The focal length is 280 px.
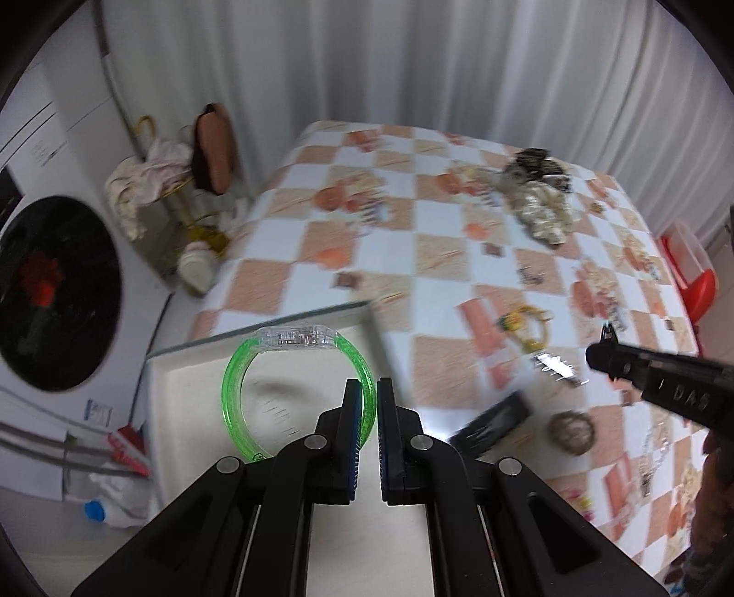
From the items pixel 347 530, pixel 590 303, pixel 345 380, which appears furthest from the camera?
pixel 590 303

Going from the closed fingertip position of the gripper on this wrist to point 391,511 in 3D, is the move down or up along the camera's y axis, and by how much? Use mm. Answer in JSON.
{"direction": "down", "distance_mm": 114}

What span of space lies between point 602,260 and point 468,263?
24.2 centimetres

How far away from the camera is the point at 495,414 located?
21.3 centimetres

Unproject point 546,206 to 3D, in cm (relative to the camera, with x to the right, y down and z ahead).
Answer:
(24.3, -14.8, 31.6)

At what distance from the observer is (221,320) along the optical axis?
0.253 meters

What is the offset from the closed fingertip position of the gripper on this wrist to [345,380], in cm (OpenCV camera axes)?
(-2.0, 2.0, 9.6)

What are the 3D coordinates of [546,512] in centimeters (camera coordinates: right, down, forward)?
(4.1, 4.6, 4.5)

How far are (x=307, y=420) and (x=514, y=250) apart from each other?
298mm

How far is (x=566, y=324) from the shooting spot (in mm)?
262

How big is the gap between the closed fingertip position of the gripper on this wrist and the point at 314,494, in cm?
7.1

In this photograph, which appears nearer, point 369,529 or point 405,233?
point 369,529

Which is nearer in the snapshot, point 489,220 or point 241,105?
point 489,220

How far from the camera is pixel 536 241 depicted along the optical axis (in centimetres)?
32.2

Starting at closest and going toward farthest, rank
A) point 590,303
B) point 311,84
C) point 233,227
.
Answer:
point 590,303, point 311,84, point 233,227

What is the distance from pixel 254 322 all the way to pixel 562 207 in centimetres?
39.3

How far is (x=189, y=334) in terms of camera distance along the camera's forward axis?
25.7 cm

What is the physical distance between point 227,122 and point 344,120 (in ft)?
1.111

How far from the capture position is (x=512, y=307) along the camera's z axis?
27.1cm

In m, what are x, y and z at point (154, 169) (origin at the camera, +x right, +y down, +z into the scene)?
(-0.562, -0.376, 0.505)

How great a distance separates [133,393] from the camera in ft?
2.250

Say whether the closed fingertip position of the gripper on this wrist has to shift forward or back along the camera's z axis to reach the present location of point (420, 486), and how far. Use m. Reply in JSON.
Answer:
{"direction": "back", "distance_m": 0.069}

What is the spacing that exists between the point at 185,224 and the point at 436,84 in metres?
1.216

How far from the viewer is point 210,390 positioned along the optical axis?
0.708ft

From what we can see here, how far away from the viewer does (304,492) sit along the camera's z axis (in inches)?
2.18

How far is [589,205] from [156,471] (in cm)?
70.9

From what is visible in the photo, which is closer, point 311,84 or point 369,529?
point 369,529
